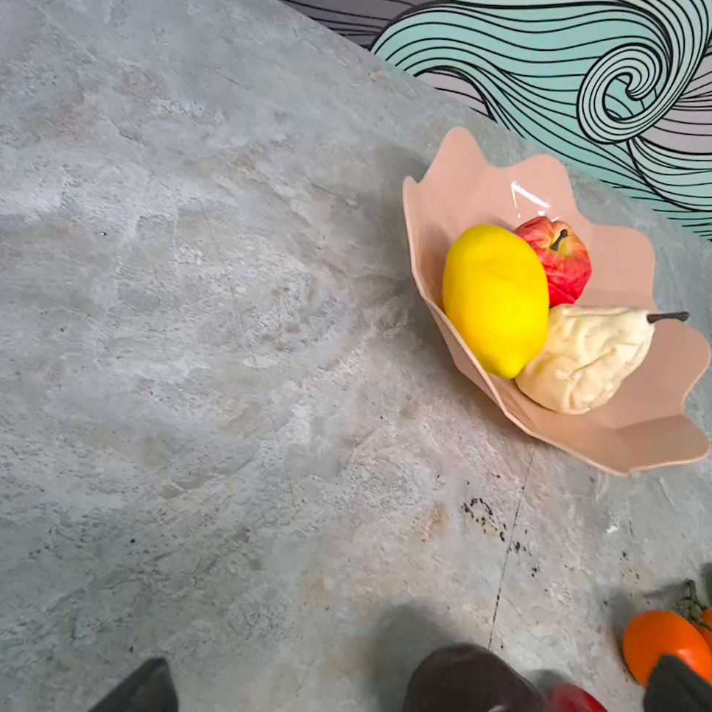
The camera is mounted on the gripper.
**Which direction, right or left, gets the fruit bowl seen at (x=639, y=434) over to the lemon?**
left

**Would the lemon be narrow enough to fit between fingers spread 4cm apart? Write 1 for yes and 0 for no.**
0

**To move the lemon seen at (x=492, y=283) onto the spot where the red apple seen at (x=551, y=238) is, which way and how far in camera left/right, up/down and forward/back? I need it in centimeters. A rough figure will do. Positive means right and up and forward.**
(5, 4, 6)

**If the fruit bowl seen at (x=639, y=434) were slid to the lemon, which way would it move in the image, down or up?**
up

